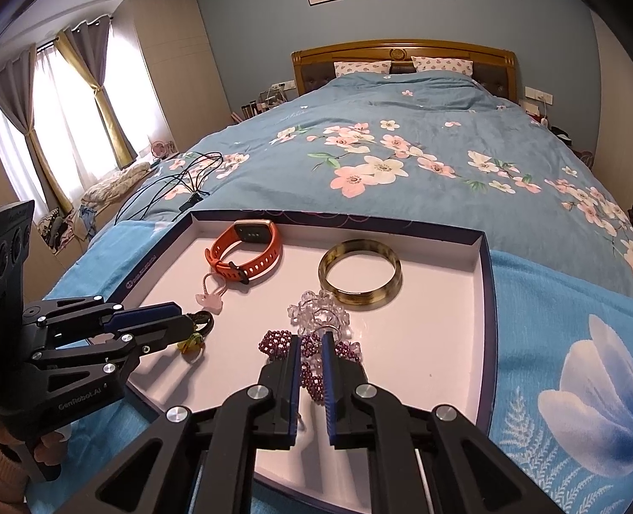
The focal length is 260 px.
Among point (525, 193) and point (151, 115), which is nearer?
point (525, 193)

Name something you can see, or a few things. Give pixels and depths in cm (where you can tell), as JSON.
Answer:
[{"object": "green-yellow glass pendant", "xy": [191, 345]}, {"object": "orange smartwatch", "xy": [246, 252], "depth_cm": 24.1}, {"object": "purple bead bracelet", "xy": [308, 367]}, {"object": "pink charm", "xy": [212, 301], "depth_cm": 19.3}, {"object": "shallow box lid tray", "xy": [483, 307], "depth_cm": 13.6}, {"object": "brown bangle", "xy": [361, 280]}]

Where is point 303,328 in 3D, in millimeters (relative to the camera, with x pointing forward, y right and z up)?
(160, -8, -45)

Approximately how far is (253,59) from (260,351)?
2751 mm

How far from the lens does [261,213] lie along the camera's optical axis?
0.238 metres

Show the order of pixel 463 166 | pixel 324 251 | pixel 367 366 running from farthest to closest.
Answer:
pixel 463 166 > pixel 324 251 > pixel 367 366

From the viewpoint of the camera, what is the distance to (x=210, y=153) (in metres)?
0.962

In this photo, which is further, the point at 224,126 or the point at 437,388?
the point at 224,126

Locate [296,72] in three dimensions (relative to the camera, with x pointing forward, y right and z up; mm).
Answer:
(1862, -162, 1631)

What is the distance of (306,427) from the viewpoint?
0.119 m

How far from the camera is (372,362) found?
0.142 m

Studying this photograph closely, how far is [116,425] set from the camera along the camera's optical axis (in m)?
0.123

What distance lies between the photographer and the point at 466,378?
0.393 ft

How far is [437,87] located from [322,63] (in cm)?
99.7

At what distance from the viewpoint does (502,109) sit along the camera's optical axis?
39.15 inches

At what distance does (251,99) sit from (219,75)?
0.508m

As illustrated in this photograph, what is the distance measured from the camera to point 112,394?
8.0 cm

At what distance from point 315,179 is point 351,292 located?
1.002 ft
